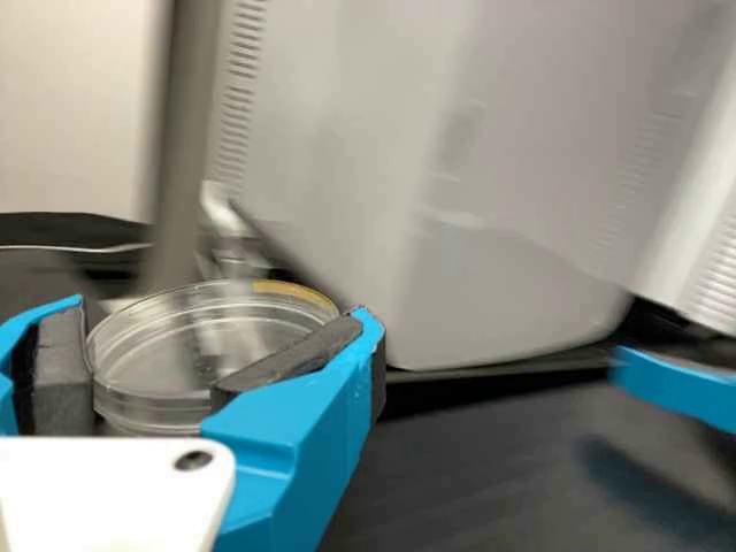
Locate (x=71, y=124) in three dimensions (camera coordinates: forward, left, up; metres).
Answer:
(0.834, 0.469, 0.236)

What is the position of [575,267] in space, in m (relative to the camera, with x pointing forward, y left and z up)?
(0.372, -0.151, 0.003)

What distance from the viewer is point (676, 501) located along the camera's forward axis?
26.4 cm

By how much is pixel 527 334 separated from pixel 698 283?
0.164m

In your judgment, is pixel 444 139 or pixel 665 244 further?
pixel 665 244

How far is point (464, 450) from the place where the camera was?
0.266m

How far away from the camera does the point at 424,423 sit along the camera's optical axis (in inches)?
11.02

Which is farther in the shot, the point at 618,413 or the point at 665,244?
the point at 665,244

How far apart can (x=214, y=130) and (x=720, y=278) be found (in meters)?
0.392

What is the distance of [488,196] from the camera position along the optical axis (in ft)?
0.968

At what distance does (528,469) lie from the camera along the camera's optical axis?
0.263 meters

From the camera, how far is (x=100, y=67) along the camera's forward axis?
821 mm

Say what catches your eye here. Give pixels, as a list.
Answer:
- dish [174,346]

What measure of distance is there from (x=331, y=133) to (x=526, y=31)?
0.127m

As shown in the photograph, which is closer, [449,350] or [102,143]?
[449,350]

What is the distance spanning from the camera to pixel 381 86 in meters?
0.285

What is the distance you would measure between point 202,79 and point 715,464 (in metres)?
0.360

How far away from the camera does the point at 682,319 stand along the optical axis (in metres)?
0.443
